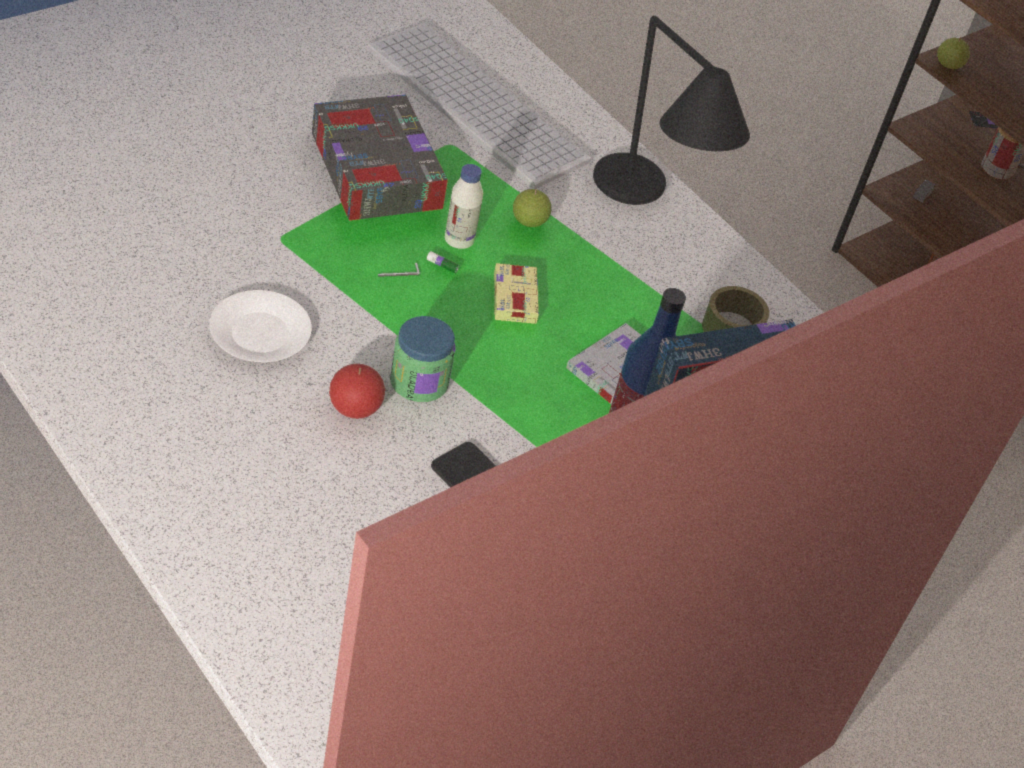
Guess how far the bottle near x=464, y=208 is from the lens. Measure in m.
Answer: 2.47
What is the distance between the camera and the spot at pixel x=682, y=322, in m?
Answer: 2.50
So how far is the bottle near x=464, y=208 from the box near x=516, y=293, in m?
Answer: 0.15
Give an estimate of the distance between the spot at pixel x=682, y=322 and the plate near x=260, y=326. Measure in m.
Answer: 0.64
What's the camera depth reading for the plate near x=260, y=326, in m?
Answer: 2.35
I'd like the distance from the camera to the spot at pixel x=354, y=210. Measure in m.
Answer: 2.52
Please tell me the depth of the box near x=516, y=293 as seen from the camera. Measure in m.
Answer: 2.45
